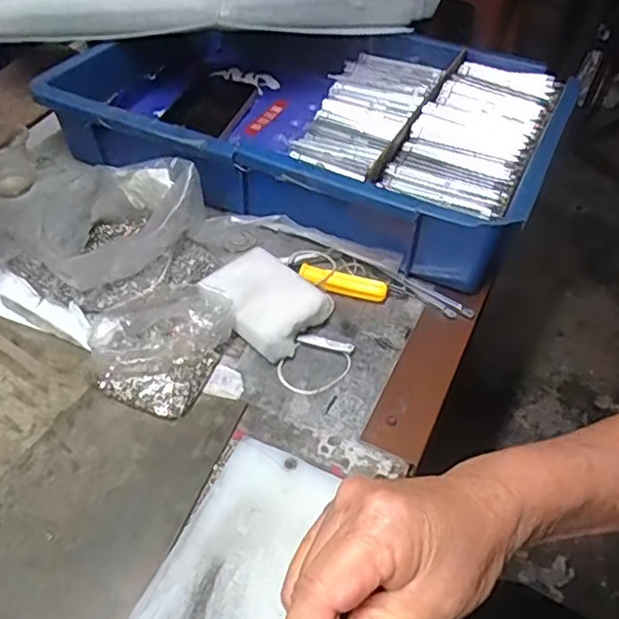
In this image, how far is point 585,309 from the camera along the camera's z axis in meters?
1.353

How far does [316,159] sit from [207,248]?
0.145 meters

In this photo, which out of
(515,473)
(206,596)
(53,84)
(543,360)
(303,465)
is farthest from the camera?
(543,360)

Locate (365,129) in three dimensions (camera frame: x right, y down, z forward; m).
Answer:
(0.054, -0.172, 0.584)

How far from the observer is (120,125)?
494mm

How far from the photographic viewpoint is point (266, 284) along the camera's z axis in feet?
1.456

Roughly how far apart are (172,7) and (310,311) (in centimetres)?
32.6

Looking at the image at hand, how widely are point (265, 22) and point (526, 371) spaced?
2.908ft

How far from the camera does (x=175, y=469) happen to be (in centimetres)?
36.3

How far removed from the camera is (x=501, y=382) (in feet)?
3.804

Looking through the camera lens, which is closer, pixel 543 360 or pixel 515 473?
pixel 515 473

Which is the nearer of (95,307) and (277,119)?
(95,307)

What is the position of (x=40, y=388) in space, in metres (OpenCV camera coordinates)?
(-0.176, 0.052, 0.399)

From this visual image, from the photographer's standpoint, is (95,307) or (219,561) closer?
(219,561)

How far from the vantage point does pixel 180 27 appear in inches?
22.39

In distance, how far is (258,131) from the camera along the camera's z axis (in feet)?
2.029

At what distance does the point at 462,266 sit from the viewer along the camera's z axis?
0.469 m

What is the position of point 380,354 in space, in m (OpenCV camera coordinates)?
(0.050, 0.032, 0.432)

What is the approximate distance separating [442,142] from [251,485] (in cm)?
31.5

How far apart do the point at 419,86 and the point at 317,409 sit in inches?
14.32

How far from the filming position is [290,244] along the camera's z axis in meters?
0.506

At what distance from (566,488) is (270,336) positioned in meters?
0.208

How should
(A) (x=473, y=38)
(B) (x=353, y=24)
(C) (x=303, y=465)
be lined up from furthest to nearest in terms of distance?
(A) (x=473, y=38), (B) (x=353, y=24), (C) (x=303, y=465)
